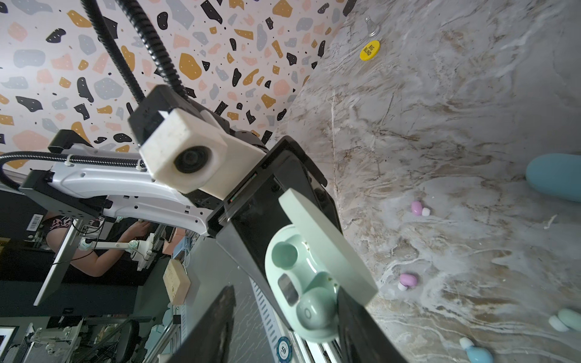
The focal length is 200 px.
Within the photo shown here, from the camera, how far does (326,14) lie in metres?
0.675

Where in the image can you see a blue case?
[556,181]

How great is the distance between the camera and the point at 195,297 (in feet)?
2.291

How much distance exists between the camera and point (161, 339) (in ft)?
2.383

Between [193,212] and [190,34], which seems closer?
[193,212]

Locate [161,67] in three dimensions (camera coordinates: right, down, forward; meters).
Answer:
(-0.079, -0.067, 0.128)

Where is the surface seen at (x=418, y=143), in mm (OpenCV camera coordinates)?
(230, -59, 353)

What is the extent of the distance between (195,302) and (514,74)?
0.918 meters

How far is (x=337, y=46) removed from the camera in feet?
2.037

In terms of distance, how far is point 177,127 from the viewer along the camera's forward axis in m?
0.097

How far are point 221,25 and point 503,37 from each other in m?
0.621

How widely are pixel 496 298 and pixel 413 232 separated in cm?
10.5

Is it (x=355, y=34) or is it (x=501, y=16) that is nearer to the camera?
(x=501, y=16)

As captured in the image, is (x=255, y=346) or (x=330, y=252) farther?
(x=255, y=346)

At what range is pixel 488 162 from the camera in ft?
0.910

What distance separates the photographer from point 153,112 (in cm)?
10.6

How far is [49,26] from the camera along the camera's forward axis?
454 millimetres

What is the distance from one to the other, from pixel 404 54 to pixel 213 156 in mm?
500
